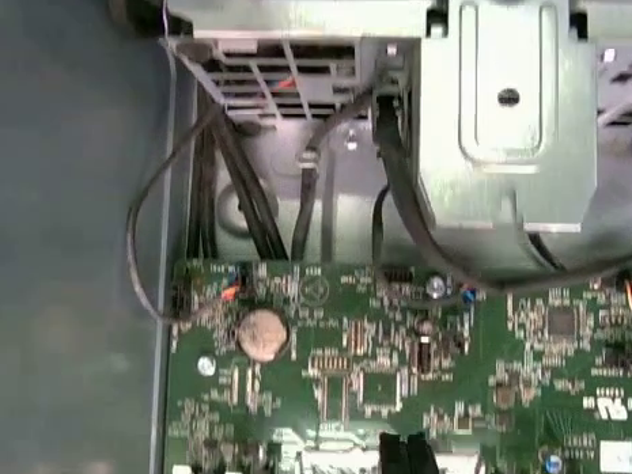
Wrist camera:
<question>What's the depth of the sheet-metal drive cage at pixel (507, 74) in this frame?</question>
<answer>14.1 centimetres.</answer>
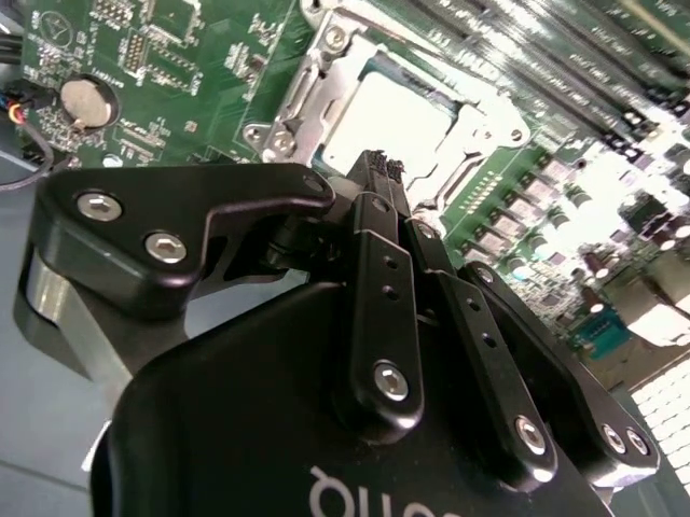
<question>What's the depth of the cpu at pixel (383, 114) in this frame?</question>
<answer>17.0 centimetres.</answer>
